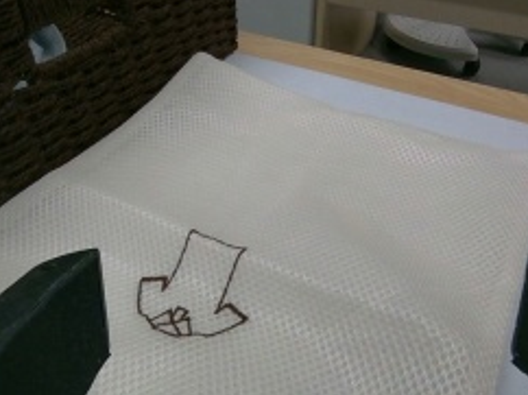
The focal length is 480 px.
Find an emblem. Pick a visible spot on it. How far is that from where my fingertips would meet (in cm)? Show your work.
Where the fingertips would meet: pixel (304, 267), depth ≈ 11.2 cm
Emblem: pixel (193, 291), depth ≈ 24.6 cm
Forward = object depth - fingertip depth = 24.6 - 11.2 = 13.4 cm
Right of the fingertips ≈ -4.7 cm
Down from the fingertips ≈ 2.0 cm
Total distance = sqrt(forward^2 + right^2 + down^2) = sqrt(13.4^2 + (-4.7)^2 + 2.0^2) = 14.3 cm
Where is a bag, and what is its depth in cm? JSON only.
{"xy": [330, 197], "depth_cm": 29.9}
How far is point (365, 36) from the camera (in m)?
1.75
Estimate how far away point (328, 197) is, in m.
0.30
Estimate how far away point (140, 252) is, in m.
0.27
